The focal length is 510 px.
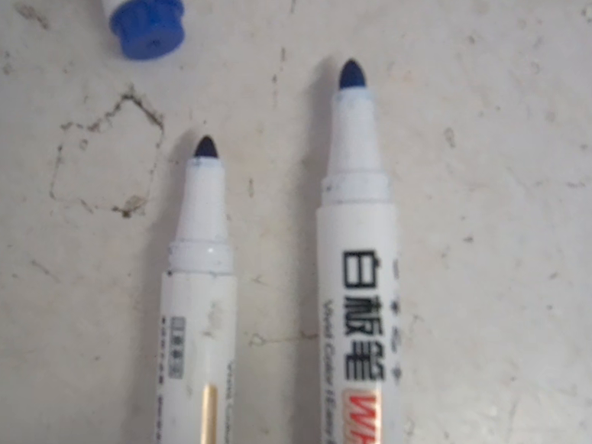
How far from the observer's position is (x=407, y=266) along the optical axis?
0.10 m

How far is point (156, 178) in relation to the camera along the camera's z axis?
9.7 cm

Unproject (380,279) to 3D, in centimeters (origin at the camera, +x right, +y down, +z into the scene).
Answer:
(1.3, 0.9, 9.0)

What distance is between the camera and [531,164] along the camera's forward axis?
109 millimetres

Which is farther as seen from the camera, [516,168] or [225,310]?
[516,168]

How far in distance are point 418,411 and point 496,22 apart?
70 mm

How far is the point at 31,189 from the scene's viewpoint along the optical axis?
0.09m

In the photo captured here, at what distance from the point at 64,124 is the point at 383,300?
0.07m

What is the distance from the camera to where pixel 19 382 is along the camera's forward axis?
0.292 ft

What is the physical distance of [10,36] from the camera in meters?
0.10

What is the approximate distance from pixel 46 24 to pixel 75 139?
2.2 cm

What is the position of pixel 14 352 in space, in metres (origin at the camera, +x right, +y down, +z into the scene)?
(-0.054, 0.023, 0.089)

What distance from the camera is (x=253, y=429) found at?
96mm

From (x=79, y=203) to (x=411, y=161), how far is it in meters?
0.06

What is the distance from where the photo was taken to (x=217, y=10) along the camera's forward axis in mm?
102

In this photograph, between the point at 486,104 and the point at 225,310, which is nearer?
the point at 225,310

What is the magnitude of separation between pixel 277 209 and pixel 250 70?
0.083 feet

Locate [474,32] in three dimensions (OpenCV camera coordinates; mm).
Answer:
(32, -33, 110)

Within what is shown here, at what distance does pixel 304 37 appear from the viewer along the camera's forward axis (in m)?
0.10

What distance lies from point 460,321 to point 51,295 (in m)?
0.08
